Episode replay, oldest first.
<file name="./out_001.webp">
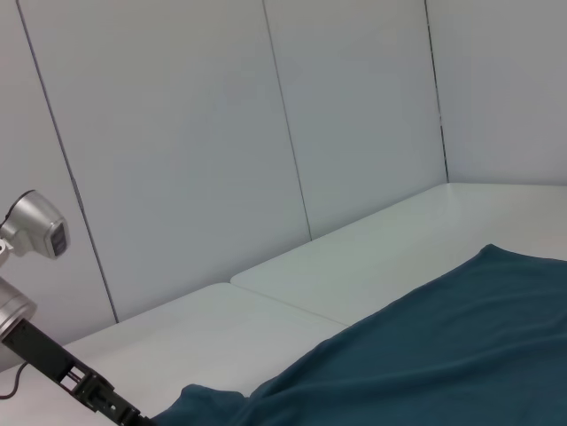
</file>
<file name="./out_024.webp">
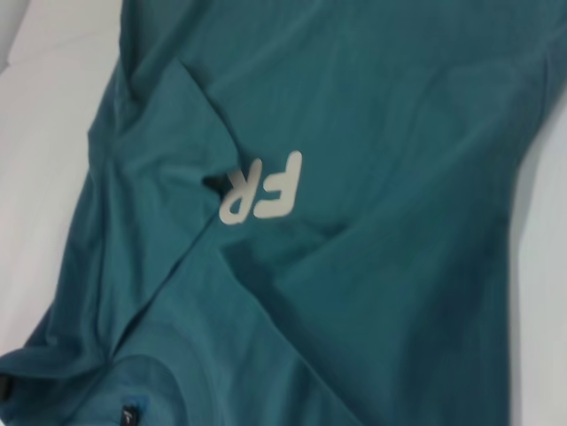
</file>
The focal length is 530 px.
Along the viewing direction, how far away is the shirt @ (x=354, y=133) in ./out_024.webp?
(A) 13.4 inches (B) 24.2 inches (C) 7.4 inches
A
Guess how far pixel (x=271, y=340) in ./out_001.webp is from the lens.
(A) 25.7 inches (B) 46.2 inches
A
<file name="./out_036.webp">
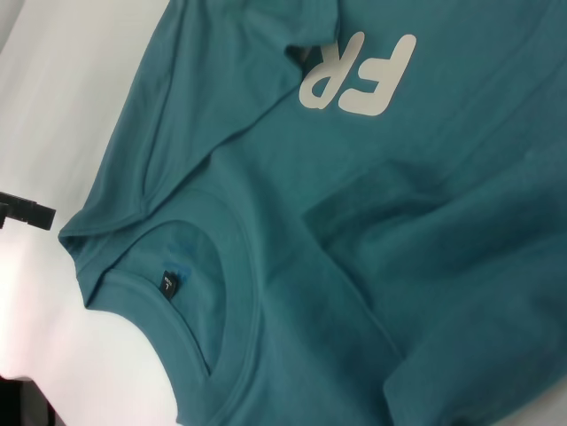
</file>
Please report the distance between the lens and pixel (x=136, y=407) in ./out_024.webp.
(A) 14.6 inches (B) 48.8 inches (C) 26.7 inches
A
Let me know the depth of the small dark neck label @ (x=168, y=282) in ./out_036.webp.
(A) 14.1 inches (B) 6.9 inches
A
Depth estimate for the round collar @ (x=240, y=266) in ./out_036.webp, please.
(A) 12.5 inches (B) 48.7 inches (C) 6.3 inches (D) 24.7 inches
A
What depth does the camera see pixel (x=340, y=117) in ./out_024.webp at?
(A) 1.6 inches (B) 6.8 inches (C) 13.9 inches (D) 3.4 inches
C
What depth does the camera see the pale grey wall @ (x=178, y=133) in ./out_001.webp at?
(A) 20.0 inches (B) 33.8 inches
B
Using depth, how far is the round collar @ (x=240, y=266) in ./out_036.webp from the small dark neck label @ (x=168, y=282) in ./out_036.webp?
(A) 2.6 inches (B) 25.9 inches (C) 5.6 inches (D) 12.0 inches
A
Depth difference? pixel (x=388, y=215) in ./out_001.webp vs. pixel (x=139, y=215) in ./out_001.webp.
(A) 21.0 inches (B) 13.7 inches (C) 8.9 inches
C
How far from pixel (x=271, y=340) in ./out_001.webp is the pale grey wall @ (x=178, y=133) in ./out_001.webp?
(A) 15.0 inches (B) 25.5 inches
A
